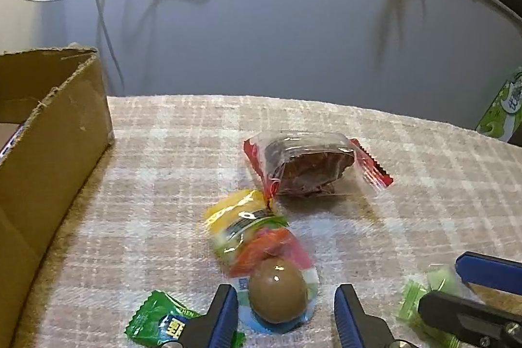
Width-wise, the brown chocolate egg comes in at 2.4 cm.
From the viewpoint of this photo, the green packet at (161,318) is 11.2 cm away.
